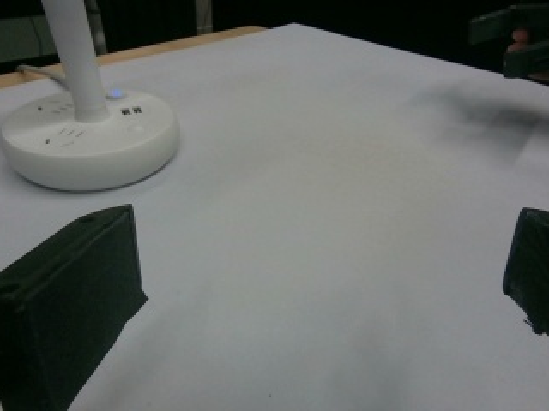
Relative to the camera, the point at x=263, y=232 is deeper than the point at x=151, y=276 by three centimetres.
The distance from the point at x=179, y=360 to the point at x=78, y=334 is ten centimetres.
distance from the point at x=299, y=230 to the point at x=263, y=232 is roughly two centimetres
The distance between the lens and the point at x=422, y=312 is nineteen centimetres.
